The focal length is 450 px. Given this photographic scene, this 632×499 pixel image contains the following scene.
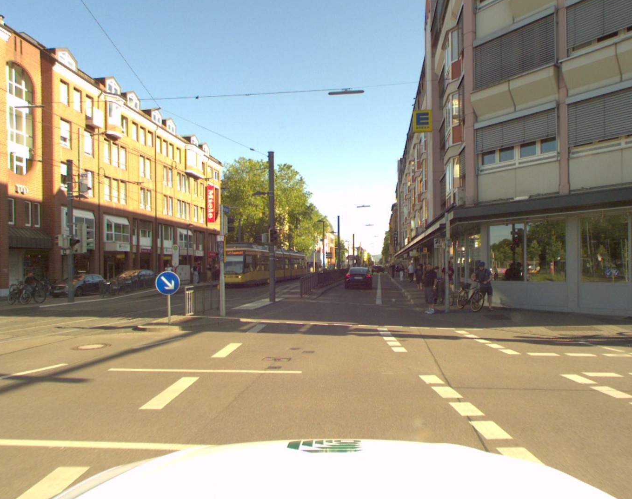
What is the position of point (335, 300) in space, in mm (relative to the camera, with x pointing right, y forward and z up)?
(887, 20354, -2322)

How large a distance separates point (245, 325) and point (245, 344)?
2887 millimetres

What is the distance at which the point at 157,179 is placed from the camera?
49288mm

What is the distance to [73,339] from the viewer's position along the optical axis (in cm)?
968

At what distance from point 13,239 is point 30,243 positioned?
143 centimetres

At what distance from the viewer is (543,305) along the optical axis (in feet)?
50.6

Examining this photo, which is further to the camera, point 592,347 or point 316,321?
point 316,321

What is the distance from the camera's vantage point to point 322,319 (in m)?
13.2

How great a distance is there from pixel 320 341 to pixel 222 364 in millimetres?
2714

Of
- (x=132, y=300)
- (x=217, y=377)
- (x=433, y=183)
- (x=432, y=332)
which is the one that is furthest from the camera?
(x=433, y=183)

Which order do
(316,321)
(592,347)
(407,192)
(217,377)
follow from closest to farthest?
(217,377) < (592,347) < (316,321) < (407,192)

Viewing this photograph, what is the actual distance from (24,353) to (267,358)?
14.9 ft

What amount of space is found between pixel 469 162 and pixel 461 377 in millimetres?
12279

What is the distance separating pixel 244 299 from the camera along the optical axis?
826 inches

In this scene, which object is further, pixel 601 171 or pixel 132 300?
pixel 132 300

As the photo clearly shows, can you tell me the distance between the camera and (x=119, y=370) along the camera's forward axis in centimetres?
692

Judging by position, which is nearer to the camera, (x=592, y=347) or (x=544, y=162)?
(x=592, y=347)

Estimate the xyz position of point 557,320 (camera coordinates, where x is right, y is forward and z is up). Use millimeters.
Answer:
(6867, 12713, -2009)

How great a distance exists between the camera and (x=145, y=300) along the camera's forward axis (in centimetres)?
2116

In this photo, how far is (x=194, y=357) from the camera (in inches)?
306

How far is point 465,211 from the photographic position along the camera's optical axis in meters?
16.6

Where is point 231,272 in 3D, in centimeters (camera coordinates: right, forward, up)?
(-625, 3332, -174)

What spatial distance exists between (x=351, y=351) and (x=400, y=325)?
160 inches
